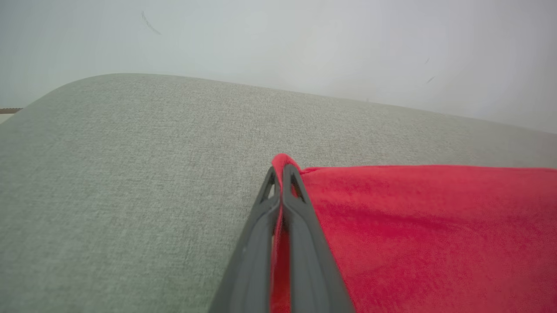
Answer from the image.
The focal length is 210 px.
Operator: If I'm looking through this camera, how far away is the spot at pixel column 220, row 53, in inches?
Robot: 15.5 in
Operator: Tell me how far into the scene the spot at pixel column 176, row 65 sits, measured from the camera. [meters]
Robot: 0.404 m
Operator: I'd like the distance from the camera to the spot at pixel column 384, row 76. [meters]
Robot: 0.438 m
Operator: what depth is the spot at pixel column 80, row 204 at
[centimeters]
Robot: 12.3 cm
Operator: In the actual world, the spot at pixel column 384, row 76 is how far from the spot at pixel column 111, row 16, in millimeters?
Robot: 519 mm
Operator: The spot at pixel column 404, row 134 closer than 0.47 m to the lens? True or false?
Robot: true
